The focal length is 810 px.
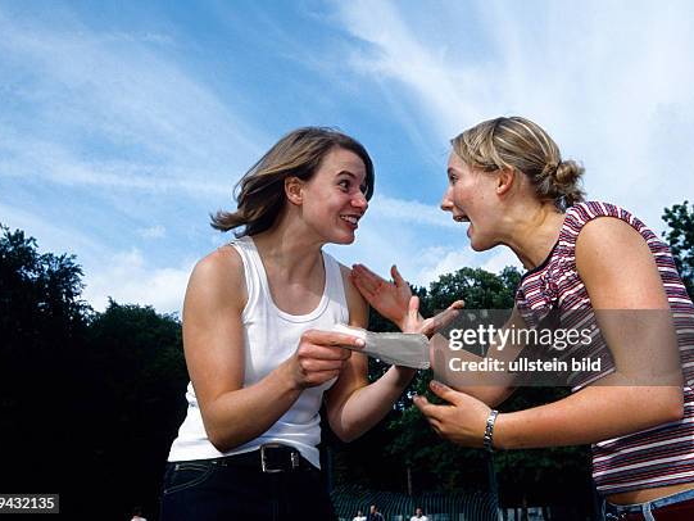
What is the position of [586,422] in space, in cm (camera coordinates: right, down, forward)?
(81, 55, 273)

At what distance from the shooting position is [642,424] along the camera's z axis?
8.83ft

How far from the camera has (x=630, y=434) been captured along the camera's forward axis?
288 centimetres

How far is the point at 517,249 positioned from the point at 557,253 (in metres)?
0.45

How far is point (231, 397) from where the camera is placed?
3221mm

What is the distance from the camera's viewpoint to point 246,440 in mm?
3255

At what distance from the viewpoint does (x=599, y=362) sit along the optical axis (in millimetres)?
3032

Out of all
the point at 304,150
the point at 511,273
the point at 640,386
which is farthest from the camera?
the point at 511,273

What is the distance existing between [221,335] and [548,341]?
4.63 feet

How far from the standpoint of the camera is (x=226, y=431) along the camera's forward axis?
3231mm

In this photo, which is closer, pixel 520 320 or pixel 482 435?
pixel 482 435

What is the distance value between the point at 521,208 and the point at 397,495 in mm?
29816

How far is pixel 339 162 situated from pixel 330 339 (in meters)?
1.32

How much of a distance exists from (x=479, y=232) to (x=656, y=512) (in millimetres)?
1458

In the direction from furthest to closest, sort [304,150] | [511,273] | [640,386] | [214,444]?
[511,273]
[304,150]
[214,444]
[640,386]

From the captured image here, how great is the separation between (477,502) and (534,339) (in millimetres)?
31956

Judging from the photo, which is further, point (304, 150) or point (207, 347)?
point (304, 150)

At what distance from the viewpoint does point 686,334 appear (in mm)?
2944

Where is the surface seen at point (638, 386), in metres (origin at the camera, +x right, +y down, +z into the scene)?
(0.98, 0.42, 2.69)

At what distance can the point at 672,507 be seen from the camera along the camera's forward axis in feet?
9.15

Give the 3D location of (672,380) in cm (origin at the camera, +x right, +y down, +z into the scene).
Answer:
(110, 41, 271)

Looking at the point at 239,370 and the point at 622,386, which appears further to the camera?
the point at 239,370

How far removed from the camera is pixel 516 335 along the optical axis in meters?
3.87
